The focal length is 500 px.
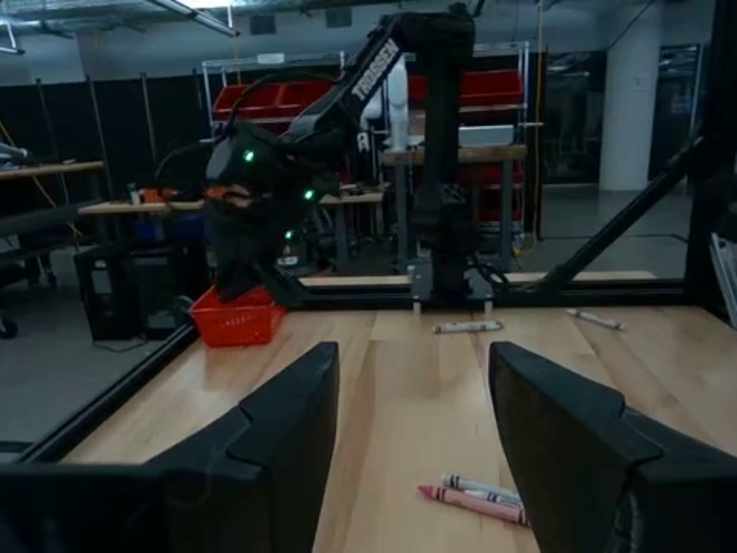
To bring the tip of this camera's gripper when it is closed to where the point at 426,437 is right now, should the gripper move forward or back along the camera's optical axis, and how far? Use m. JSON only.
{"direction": "forward", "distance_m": 0.339}

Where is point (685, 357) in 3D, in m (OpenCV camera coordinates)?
(0.366, 0.093, 0.561)

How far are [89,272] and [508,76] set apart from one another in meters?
2.928

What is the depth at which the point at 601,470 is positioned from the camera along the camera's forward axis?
65 millimetres

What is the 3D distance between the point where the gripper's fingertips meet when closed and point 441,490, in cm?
30.3

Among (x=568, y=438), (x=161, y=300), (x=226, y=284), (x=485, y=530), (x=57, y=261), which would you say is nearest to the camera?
(x=568, y=438)

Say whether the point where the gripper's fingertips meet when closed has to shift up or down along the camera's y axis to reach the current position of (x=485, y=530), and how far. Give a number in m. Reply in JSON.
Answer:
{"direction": "down", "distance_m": 0.155}

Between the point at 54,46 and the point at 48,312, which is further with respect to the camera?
the point at 54,46

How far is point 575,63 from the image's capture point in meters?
4.389

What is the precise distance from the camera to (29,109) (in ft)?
13.289

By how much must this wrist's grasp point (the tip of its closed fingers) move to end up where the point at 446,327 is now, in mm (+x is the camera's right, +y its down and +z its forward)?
(94, 50, 571)

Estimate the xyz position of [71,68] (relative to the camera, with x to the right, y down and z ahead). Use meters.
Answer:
(-2.660, -1.864, 4.491)

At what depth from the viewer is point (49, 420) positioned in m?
2.051

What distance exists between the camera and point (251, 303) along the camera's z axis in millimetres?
763

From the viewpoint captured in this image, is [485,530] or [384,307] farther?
[384,307]

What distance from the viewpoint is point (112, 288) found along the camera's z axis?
9.047ft

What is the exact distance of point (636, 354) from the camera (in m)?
0.576

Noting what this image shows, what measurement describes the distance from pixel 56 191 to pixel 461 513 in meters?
4.009

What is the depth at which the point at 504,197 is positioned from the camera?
2.598m

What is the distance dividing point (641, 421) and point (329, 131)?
0.550 metres

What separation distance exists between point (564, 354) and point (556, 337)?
0.053m

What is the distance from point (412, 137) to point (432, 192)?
6.144ft

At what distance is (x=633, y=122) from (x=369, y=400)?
4.812m

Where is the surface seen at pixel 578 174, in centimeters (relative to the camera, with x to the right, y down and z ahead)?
(193.8, -94.4, 454.8)

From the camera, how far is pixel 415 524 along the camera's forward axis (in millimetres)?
347

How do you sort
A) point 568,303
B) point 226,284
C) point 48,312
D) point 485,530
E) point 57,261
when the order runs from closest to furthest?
point 485,530 < point 226,284 < point 568,303 < point 48,312 < point 57,261

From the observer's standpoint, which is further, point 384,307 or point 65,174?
point 65,174
